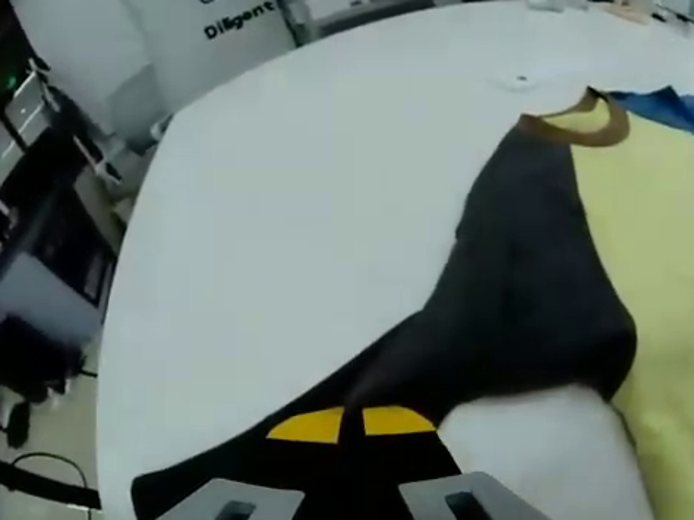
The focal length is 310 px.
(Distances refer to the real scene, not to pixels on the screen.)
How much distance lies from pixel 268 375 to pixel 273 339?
0.068 feet

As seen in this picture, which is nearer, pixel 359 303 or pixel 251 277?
pixel 359 303

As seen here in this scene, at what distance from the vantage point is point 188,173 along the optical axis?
339mm

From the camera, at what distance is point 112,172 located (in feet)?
5.19

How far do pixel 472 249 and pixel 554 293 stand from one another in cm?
4.6

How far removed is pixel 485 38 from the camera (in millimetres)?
378

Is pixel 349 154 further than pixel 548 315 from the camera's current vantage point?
Yes

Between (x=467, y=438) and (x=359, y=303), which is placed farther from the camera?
(x=359, y=303)

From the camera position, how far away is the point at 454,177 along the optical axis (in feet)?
0.63

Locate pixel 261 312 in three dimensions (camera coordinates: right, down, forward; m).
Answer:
(-0.049, 0.030, 0.172)

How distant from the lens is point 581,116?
0.622 ft

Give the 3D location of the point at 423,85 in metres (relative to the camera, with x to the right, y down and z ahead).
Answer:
(0.085, -0.191, 0.297)

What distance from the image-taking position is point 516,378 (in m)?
0.10

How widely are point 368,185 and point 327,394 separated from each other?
14.6 cm

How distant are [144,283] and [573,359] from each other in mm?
298

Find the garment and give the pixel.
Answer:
[683, 279]

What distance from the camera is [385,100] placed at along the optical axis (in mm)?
294

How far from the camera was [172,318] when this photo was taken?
191mm
